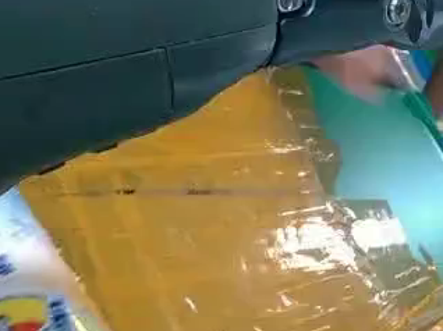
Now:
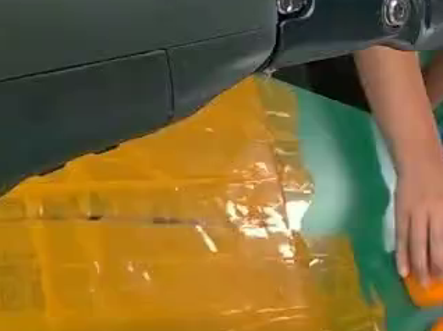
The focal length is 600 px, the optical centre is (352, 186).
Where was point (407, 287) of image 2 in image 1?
out of view
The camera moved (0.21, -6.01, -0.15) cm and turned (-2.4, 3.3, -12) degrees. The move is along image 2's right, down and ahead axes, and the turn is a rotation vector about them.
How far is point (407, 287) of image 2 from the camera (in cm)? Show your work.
Match in image 1: out of view, so can't triangulate
Depth by eye ≈ 70.2 cm
